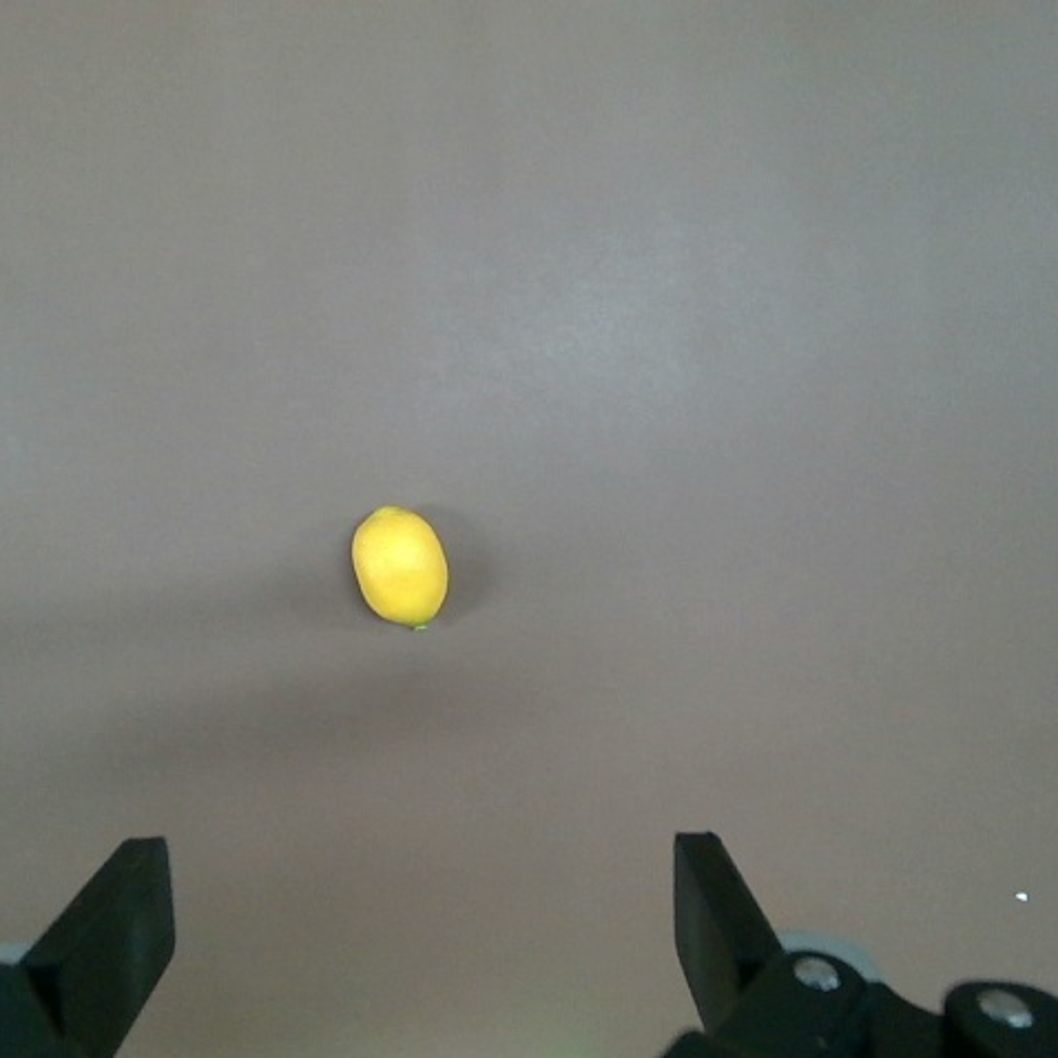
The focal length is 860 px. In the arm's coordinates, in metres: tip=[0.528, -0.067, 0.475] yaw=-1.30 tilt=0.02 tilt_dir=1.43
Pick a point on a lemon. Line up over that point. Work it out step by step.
Lemon: pixel (399, 563)
Going straight down, the gripper lands at: (474, 545)
Offset right in the image ≈ -0.047 m
Offset up in the image ≈ -0.001 m
Image right, in the arm's axes = (cos(yaw), sin(yaw)) = (cos(-1.30), sin(-1.30)) = (0.267, -0.964)
Image up, in the arm's axes = (-sin(yaw), cos(yaw)) = (0.964, 0.267)
Move = offset right × image right + offset up × image up = -0.047 × (0.267, -0.964) + (-0.001) × (0.964, 0.267) = (-0.014, 0.045) m
Goal = tip + move = (0.528, -0.067) + (-0.014, 0.045) = (0.514, -0.022) m
Distance to move = √((-0.014)² + 0.045²) = 0.047 m
Lined up before moving (within 0.02 m)? 0.047 ≥ 0.02, so no
